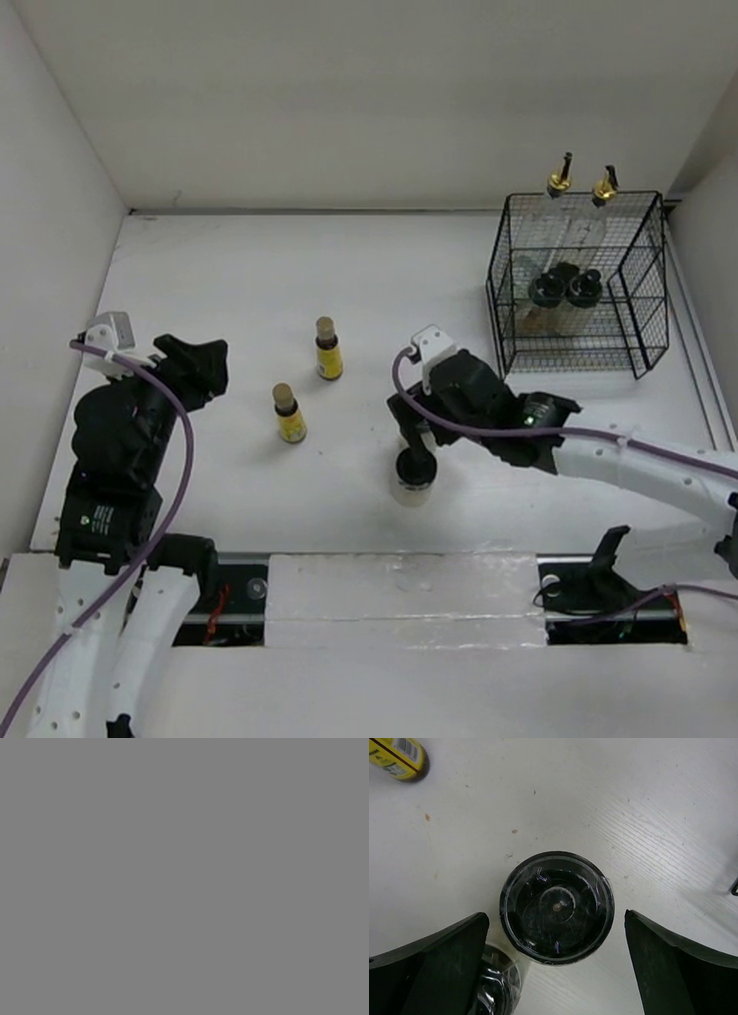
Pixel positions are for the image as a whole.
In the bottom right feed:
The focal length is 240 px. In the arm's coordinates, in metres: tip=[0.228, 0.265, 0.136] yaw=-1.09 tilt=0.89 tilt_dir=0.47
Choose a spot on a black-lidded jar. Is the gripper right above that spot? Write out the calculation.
Black-lidded jar: pixel (557, 910)
Where the gripper would land: (555, 916)
Offset right in the image ≈ 0.001 m
Offset up in the image ≈ 0.005 m
Image right, in the arm's axes = (cos(yaw), sin(yaw)) = (cos(-1.09), sin(-1.09)) = (0.462, -0.887)
Image up, in the arm's axes = (-sin(yaw), cos(yaw)) = (0.887, 0.462)
Move = offset right × image right + offset up × image up = 0.001 × (0.462, -0.887) + 0.005 × (0.887, 0.462) = (0.005, 0.001) m
Target = tip + move = (0.228, 0.265) + (0.005, 0.001) = (0.233, 0.266) m
Length of the move = √(0.005² + 0.001²) = 0.005 m
Lined up (within 0.02 m)? 0.005 < 0.02, so yes
